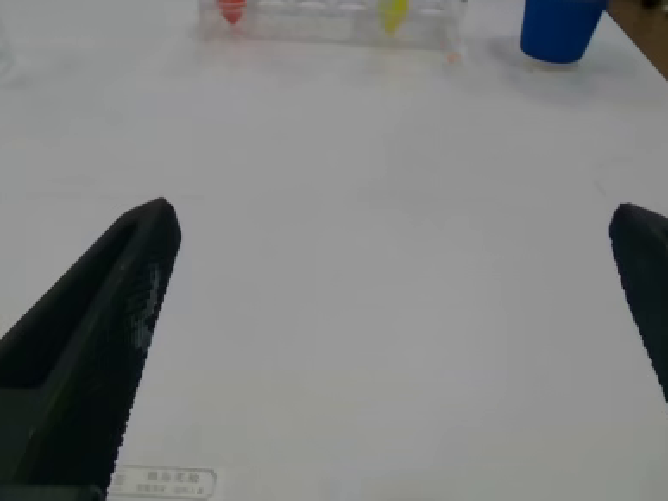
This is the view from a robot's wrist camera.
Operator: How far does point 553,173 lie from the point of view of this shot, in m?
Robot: Depth: 0.382m.
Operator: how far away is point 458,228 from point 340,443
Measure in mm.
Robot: I'd say 156mm.
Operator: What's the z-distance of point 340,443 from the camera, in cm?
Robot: It's roughly 23.4cm from the lens.
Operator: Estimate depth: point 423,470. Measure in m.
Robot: Roughly 0.226m from the viewpoint.
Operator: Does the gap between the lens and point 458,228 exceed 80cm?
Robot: No.
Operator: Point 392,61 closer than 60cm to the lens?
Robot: Yes.
